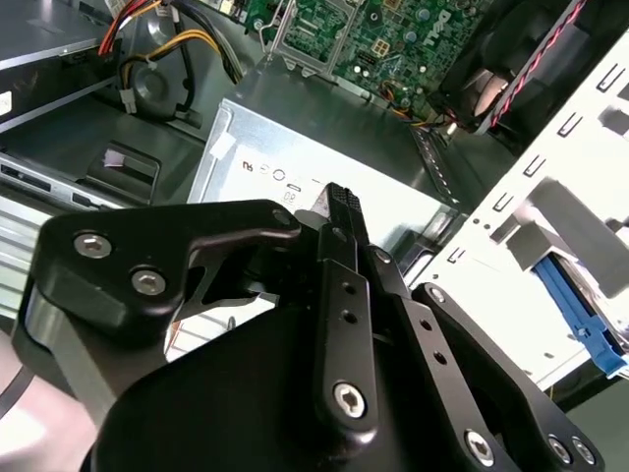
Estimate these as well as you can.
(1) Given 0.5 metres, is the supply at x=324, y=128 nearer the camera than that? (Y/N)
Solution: Y.
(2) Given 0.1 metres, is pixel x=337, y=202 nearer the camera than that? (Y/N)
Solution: N.
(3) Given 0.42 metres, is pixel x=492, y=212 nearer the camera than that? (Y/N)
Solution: Y.
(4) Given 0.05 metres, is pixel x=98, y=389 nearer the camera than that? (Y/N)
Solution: N.
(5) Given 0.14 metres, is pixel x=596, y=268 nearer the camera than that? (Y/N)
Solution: N.
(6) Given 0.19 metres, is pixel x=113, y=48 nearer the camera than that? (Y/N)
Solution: N.
